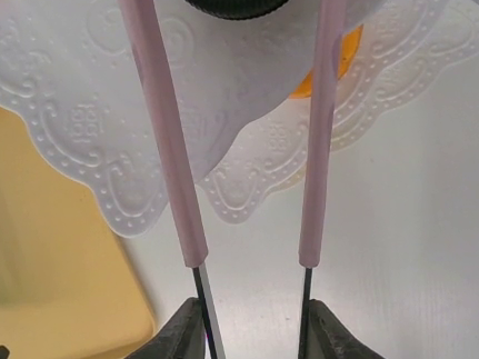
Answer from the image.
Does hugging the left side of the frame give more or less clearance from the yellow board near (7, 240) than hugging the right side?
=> less
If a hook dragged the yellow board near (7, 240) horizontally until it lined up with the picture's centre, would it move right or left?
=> right
